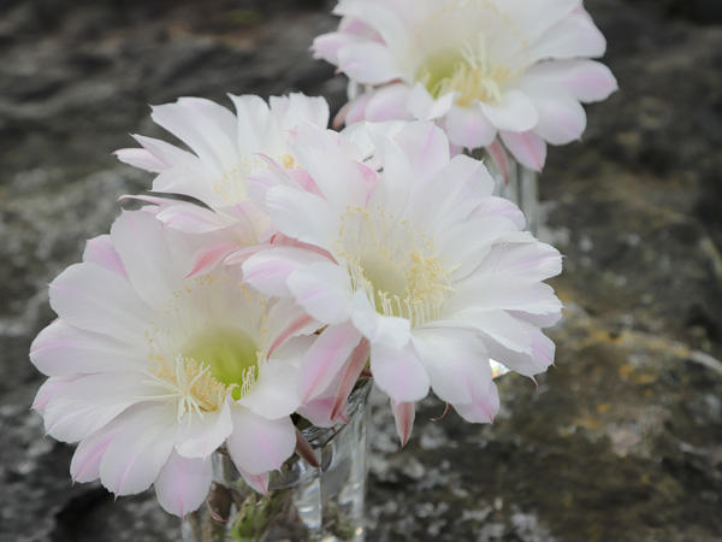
distance camera the pink-tipped petal at pixel (x=276, y=269)
Use meters.
Answer: 0.431 metres
Distance, the green flower center at pixel (x=226, y=358) to the white flower at pixel (x=407, y=267)? Use meters.
Answer: 0.068 metres
How far is the green flower center at pixel (x=226, y=358) from me, looking through this camera? Use meters.
Answer: 0.487 metres
In this image, is the white petal at pixel (x=82, y=352) over 0.78 metres away from the camera? Reply YES or NO.
Answer: NO
Which object, the spot at (x=672, y=349) or the white flower at pixel (x=407, y=267), has more distance to the camera?
Answer: the spot at (x=672, y=349)
For this image, determine the depth of the spot at (x=521, y=45). Use meters.
Answer: 0.583 metres
Estimate how far the spot at (x=457, y=307) lies from the white petal at pixel (x=82, y=352) in the physical scene. Use meters.
Answer: 0.120 metres
Estimate the distance between the camera and the spot at (x=111, y=336). Use meters.
Answer: 0.468 metres
